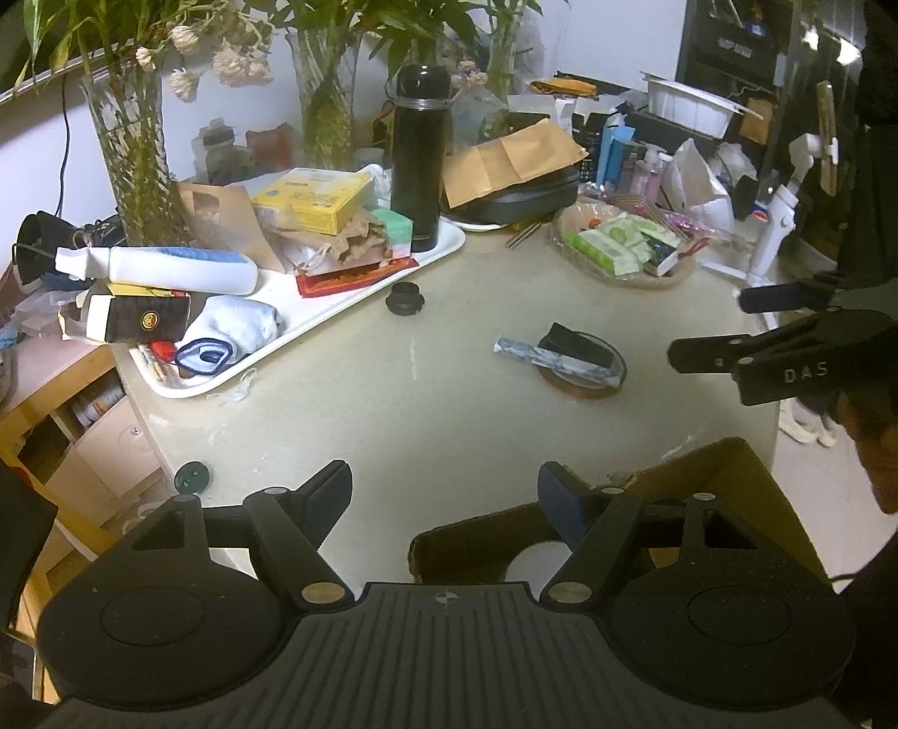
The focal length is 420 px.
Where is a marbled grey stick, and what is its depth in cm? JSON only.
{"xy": [559, 363], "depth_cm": 35.8}
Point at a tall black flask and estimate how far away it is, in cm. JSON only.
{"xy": [422, 87], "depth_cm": 37.5}
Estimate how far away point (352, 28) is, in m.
0.37
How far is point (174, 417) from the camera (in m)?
0.31
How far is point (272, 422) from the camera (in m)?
0.32
